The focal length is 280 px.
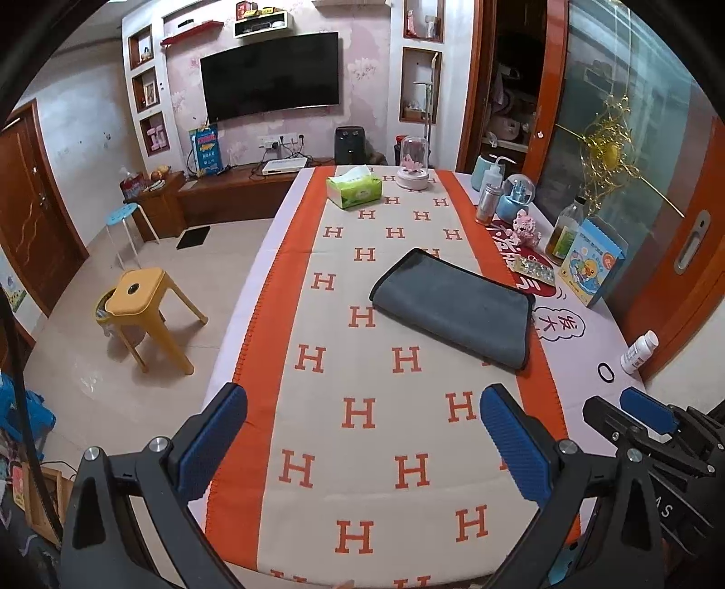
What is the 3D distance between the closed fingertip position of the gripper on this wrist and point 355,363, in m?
0.30

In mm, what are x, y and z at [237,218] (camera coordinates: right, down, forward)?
(-1013, -726, 2041)

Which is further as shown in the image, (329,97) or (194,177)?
(194,177)

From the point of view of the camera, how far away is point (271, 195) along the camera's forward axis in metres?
1.91

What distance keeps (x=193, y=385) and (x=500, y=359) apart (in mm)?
1318

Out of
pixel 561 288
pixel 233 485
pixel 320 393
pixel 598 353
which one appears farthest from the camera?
pixel 561 288

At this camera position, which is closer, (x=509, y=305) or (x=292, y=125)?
(x=509, y=305)

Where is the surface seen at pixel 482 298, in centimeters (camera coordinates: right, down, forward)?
(23.5, -1.5, 50.2)

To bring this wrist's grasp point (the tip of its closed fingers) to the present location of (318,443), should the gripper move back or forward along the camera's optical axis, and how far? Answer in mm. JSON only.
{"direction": "forward", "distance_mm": 207}

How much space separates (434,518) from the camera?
26.6 cm

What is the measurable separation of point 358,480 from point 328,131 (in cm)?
229.0

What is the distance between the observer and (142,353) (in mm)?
1241

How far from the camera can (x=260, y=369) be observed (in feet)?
1.34

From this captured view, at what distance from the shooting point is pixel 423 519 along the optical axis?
0.27 meters

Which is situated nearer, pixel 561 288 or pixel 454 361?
pixel 454 361

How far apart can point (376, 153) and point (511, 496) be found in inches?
89.67

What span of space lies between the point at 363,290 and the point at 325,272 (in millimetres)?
91

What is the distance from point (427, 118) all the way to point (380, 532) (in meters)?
2.25

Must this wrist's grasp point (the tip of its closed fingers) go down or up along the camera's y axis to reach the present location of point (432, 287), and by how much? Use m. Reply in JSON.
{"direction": "up", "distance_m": 0.072}

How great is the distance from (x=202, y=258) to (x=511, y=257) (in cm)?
192.9

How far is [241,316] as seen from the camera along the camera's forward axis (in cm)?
47.9

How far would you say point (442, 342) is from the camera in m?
0.45

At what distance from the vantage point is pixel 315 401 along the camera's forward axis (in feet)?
1.24

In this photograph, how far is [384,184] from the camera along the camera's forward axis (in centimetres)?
84.8

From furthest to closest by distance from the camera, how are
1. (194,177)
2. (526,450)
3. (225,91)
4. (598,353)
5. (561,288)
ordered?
1. (194,177)
2. (225,91)
3. (561,288)
4. (598,353)
5. (526,450)

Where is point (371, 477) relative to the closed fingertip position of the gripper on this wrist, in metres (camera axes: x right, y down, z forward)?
(0.013, 0.183, 0.177)

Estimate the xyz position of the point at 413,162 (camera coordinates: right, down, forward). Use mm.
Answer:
(169, -458, 792)
